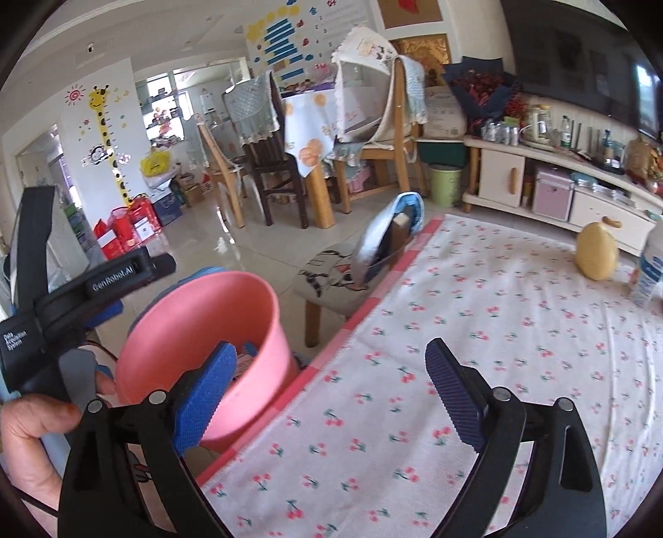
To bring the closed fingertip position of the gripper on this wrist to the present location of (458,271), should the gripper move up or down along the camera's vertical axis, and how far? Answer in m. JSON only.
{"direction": "up", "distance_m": 0.040}

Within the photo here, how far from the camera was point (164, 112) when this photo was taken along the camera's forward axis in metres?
2.66

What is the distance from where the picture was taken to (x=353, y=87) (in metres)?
1.10

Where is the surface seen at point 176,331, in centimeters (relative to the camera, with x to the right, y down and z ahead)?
(-21.9, 8.0, 30.3)

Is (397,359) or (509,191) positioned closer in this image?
(397,359)

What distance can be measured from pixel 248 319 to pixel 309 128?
3.663 ft

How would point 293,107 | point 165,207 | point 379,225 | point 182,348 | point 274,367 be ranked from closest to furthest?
point 274,367, point 182,348, point 379,225, point 293,107, point 165,207

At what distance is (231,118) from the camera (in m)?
1.19

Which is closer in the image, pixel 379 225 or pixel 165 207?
pixel 379 225

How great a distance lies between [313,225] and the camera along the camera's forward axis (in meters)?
1.54

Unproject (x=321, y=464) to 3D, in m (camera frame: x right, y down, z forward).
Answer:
(-0.009, 0.148, 0.158)

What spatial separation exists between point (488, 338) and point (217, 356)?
24.2 centimetres

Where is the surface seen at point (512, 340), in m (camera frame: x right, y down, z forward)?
(0.182, 0.068, 0.207)

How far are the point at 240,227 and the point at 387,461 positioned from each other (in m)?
1.86

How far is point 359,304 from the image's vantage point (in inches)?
22.07

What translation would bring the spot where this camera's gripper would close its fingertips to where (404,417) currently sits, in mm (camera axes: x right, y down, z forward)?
(57, 81, 49)

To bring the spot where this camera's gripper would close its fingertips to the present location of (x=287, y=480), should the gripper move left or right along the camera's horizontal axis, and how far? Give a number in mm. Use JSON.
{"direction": "left", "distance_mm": 37}

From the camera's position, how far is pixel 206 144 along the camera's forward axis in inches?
53.78

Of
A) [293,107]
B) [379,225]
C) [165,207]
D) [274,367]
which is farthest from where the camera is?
[165,207]

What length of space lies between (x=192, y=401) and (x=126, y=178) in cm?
333.3

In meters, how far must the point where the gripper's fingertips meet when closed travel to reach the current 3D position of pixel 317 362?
0.13

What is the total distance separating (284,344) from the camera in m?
0.25

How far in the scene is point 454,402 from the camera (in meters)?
0.08

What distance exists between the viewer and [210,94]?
3352 millimetres

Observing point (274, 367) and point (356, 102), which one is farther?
point (356, 102)

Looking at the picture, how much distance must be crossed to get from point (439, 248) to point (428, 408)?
24.5 centimetres

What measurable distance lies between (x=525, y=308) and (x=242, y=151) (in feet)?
5.67
